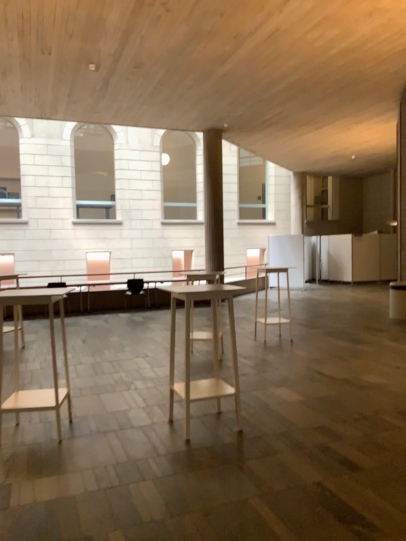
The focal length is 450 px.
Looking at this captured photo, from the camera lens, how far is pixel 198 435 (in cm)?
358

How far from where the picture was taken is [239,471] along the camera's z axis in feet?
9.85

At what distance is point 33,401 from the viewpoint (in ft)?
11.9

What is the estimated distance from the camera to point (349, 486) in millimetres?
2814

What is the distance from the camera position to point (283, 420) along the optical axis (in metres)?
3.88

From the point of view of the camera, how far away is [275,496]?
269cm

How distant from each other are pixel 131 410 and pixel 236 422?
1023mm

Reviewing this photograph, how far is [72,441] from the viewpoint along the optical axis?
3.51 meters

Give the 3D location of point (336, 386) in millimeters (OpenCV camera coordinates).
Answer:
(1394, 1242, 4734)

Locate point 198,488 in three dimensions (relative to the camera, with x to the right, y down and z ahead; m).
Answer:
(-0.03, 1.37, 2.80)

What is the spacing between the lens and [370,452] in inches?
129

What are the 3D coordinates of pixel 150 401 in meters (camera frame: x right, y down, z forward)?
(-0.53, 1.30, 4.39)

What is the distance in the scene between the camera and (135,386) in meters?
4.84

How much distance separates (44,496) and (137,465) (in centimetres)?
64
